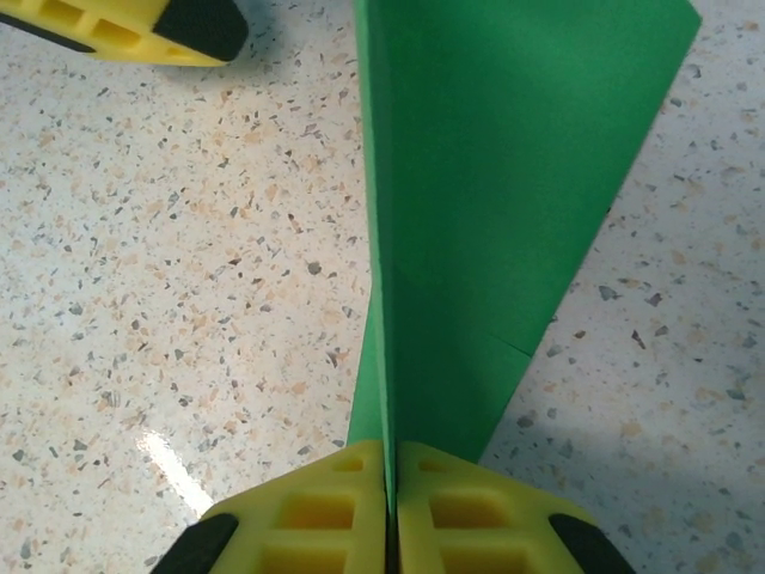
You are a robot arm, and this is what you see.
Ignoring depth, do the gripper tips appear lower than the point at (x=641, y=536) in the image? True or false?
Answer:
False
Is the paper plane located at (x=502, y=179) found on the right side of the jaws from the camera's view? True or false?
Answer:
True
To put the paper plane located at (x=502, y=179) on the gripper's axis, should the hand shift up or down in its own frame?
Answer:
up
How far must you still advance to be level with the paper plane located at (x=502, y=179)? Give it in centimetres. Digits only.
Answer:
5.0
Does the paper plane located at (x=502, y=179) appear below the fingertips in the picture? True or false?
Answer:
False
